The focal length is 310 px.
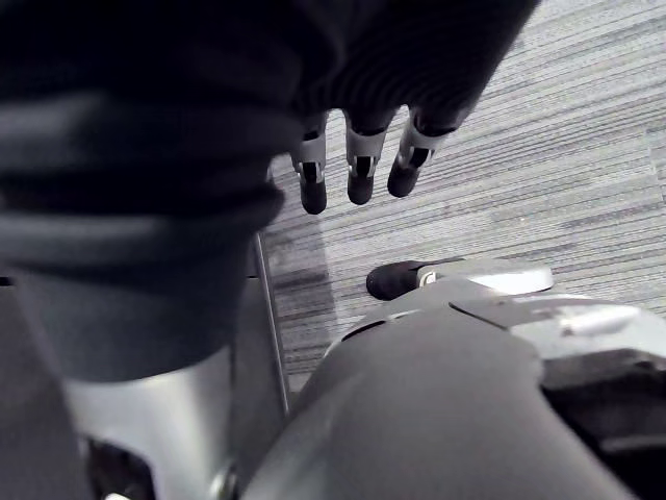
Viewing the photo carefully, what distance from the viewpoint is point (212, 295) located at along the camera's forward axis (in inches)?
2.75

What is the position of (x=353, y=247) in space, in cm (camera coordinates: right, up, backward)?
(6.3, 2.8, -65.9)

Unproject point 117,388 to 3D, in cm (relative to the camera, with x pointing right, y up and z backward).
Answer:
(-4.1, -2.5, -6.3)

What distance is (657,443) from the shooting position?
6.2 cm

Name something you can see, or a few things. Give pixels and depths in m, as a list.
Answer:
- floor (583, 155): 0.518 m

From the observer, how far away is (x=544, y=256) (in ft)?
1.75

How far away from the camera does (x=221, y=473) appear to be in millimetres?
89

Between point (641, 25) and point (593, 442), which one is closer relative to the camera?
point (593, 442)

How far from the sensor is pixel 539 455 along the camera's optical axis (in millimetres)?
64

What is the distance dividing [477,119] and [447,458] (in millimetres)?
644

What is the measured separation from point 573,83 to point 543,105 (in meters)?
0.05

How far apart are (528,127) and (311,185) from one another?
56.4 centimetres

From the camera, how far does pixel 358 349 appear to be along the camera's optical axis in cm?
13.8

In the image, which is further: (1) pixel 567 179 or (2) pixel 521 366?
(1) pixel 567 179

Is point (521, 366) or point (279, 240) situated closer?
point (521, 366)

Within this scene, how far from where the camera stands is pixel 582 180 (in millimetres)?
518

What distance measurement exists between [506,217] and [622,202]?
0.17 metres

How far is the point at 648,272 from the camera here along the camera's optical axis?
0.48 meters
